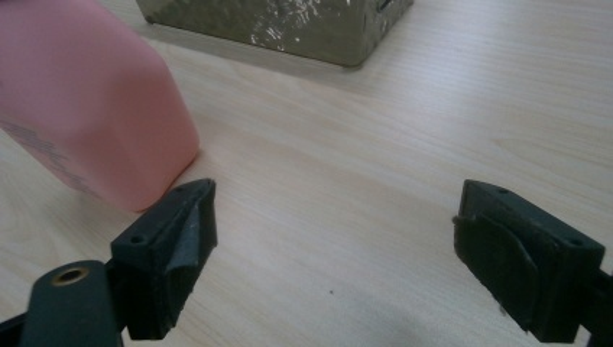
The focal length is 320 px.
Estimate how far from the lens the bottle at (87,101) is. A rough figure will do.

0.13 metres

What is the true 3D distance from the bottle at (87,101) to the surface at (508,326)? A rough figure will do.

0.19 metres

Estimate how far from the lens the surface at (411,49) is. A rough figure will do.

0.26 metres

Answer this for the image: the surface at (457,305) closer to the camera than the surface at (550,58)?

yep

When you look at this photo, can you tell me which of the two, the surface at (408,86) or the surface at (242,300), is positioned farther away from the camera that took it?

the surface at (408,86)

